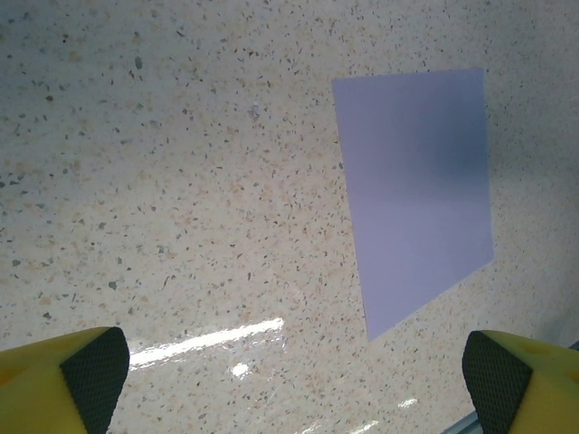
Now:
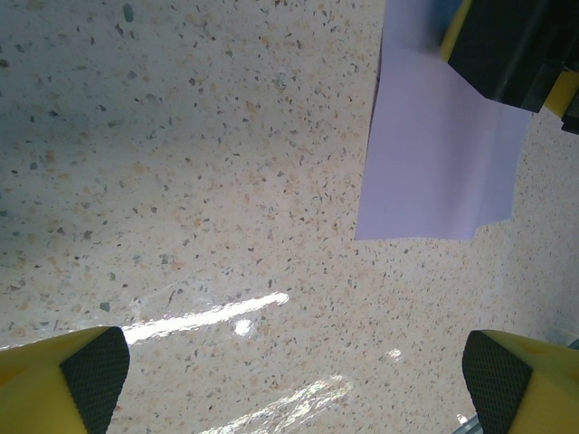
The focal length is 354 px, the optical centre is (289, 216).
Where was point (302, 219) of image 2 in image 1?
[276, 222]
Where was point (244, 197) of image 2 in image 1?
[226, 202]
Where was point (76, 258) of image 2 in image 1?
[92, 243]
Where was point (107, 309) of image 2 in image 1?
[114, 287]
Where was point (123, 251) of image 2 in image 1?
[129, 241]
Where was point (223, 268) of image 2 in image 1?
[209, 259]
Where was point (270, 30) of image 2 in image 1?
[246, 73]
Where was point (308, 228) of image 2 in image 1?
[280, 230]
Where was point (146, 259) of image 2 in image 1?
[146, 248]
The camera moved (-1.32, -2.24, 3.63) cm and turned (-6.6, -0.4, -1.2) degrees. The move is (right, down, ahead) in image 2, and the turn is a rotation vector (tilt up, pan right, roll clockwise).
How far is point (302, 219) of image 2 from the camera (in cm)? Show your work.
Same point in image 1: (276, 222)
Lens distortion: small
With the camera's turn undone = (276, 222) rotated by (6.6, 0.4, 1.2) degrees = (279, 181)
Parallax in y = 181 - 219 = -38 px
Pixels from centre = 181 - 216 = -35 px
Depth = (focal length * move down - pixels from centre * move ahead) / parallax = (354 * (-2.24) - (-35) * 3.63) / (-38) = (-792.96 - (-127.05)) / (-38) = -665.91 / (-38) = 17.5 cm
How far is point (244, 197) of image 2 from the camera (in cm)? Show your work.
Same point in image 1: (226, 202)
Lens distortion: small
With the camera's turn undone = (226, 202) rotated by (6.6, 0.4, 1.2) degrees = (229, 160)
Parallax in y = 160 - 197 = -37 px
Pixels from centre = 160 - 216 = -56 px
Depth = (focal length * move down - pixels from centre * move ahead) / parallax = (354 * (-2.24) - (-56) * 3.63) / (-37) = (-792.96 - (-203.28)) / (-37) = -589.68 / (-37) = 15.9 cm
